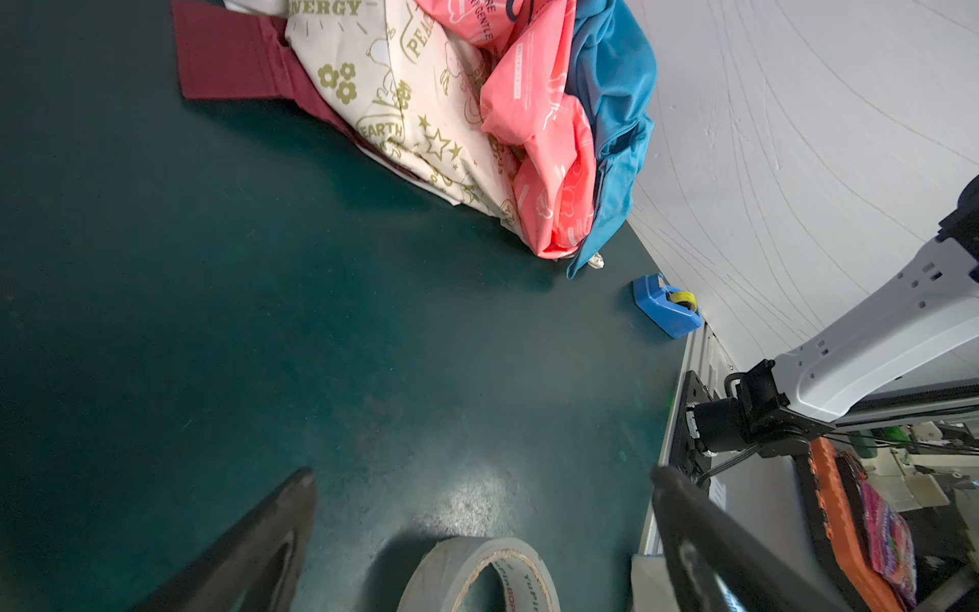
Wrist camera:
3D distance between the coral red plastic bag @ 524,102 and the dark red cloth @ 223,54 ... 24 centimetres.
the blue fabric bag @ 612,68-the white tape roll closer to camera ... The white tape roll.
